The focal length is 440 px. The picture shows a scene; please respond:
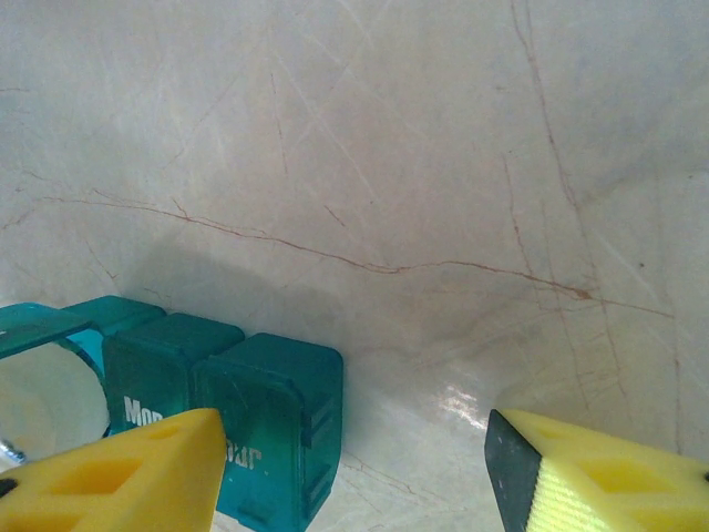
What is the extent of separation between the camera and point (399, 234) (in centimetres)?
9.2

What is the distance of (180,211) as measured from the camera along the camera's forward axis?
0.385 feet

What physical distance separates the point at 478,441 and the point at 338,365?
35mm

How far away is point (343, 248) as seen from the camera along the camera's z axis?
0.323ft

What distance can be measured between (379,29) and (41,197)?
12.4 centimetres

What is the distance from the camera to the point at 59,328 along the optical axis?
107 mm

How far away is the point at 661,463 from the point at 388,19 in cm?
8.9

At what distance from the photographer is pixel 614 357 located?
0.261ft

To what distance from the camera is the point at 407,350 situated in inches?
3.83

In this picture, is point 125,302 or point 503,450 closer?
point 503,450

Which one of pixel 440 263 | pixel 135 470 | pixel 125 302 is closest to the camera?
pixel 135 470

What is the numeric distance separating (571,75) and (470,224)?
3.0 centimetres

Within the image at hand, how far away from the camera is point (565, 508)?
0.201ft

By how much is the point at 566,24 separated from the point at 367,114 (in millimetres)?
38

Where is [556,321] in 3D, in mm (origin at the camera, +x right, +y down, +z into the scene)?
(39, 10, 82)

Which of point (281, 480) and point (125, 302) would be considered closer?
point (281, 480)

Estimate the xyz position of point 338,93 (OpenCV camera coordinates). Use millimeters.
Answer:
(-2, -36, 91)

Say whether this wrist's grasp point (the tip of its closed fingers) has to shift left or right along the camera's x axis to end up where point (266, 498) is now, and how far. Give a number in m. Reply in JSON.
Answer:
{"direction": "left", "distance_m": 0.019}

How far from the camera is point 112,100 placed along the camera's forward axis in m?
0.119

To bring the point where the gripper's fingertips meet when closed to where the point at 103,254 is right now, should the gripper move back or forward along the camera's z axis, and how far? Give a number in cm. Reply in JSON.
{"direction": "forward", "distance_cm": 4.2}

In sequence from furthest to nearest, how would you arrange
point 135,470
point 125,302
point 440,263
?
point 125,302 > point 440,263 > point 135,470

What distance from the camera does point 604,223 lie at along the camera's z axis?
0.247 ft

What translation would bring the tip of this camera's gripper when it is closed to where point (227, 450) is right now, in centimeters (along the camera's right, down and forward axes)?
(-2.8, 0.5, 0.2)

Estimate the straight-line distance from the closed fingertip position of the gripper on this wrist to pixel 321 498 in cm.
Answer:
2.2

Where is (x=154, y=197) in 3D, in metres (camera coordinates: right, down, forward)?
(-0.054, -0.019, 0.120)

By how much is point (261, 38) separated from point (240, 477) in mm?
97
